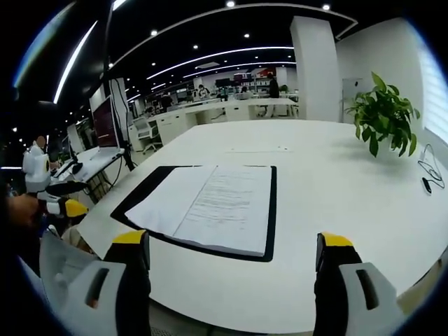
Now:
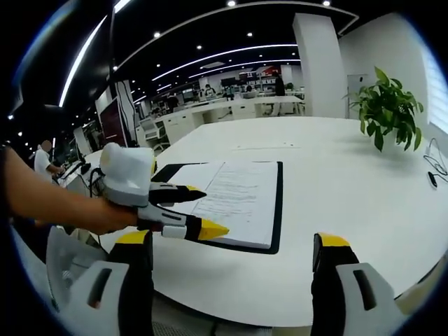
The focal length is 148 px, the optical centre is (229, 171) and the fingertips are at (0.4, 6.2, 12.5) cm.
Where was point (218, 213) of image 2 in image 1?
[210, 220]
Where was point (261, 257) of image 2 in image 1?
[255, 265]
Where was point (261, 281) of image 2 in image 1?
[256, 288]
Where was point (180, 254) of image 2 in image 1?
[174, 261]
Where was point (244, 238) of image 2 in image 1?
[237, 246]
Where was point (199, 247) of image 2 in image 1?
[191, 254]
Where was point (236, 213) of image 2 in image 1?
[229, 219]
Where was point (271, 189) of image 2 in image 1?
[265, 194]
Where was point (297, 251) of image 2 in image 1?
[292, 258]
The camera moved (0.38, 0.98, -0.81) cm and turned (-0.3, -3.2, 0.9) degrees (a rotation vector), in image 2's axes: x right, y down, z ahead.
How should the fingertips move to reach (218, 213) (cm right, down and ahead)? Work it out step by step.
Match in image 1: (210, 220)
Lens distortion: small
With the camera's turn undone = (210, 220) rotated by (0.3, 3.2, -0.9) degrees = (219, 219)
Shift in y = 219 - 213 = 6 px, too small to triangulate
Estimated depth: about 31.3 cm
Right of the camera: about -2.5 cm
Down from the camera: about 9.2 cm
From the fingertips = (right, down, depth) - fingertips = (-2.5, 9.2, 31.3) - (0.4, 6.2, 12.5) = (-2.9, 3.0, 18.8) cm
Between the fingers? no
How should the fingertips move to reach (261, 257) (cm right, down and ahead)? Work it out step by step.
Match in image 1: (255, 265)
Lens distortion: too large to triangulate
Estimated depth: about 21.6 cm
Right of the camera: about 5.4 cm
Down from the camera: about 14.6 cm
From the fingertips = (right, down, depth) - fingertips = (5.4, 14.6, 21.6) - (0.4, 6.2, 12.5) = (5.0, 8.4, 9.1) cm
Between the fingers? no
